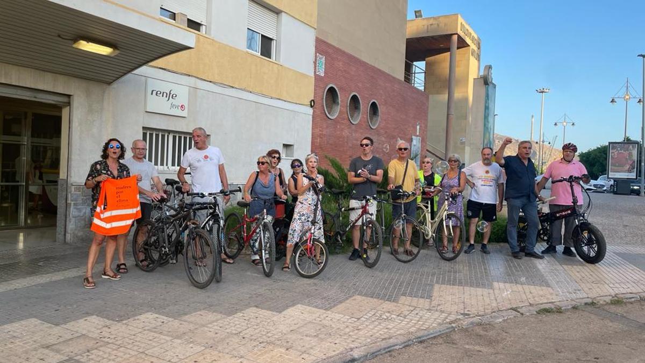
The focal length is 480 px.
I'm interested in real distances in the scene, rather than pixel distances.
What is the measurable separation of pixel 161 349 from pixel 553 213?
702 cm

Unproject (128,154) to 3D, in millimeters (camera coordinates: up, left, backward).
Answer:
(515, 3725, -9188)

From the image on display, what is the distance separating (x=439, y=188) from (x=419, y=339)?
420 cm

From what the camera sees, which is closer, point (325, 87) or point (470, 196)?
point (470, 196)

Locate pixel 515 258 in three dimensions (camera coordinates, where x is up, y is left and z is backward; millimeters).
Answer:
(-1329, -3333, -8289)

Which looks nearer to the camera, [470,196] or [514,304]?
[514,304]

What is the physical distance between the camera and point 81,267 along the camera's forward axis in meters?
6.64

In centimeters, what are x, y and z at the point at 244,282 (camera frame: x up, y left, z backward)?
(-129, 100, -610)

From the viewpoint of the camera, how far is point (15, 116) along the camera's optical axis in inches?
397

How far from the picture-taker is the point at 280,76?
13398mm

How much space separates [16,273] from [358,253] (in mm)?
4777

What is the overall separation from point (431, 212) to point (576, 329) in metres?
4.47

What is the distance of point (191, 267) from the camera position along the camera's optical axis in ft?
19.2

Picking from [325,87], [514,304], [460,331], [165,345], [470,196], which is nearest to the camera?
[165,345]

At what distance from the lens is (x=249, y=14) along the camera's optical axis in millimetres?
12164

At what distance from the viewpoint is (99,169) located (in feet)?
18.5

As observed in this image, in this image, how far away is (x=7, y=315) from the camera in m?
4.55

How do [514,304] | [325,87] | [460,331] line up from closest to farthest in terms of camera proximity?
[460,331] → [514,304] → [325,87]

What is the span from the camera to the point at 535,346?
4.43 m

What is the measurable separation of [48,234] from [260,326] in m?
6.58

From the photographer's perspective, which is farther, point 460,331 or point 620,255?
point 620,255

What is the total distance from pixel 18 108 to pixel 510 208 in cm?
996

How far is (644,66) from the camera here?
3706 cm
